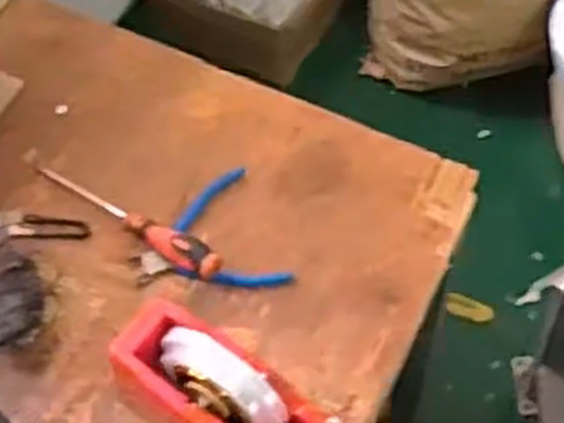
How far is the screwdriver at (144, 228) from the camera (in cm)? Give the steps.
Opposite edges: (42, 175), (221, 260)
True size across the line of sight ≈ 18.9 cm
Size in pixels = √((221 - 42)² + (260 - 175)²) = 198 px
Focal length ≈ 940 px
Depth = focal length × true size / size in pixels = 940 × 18.9 / 198 = 89.7 cm
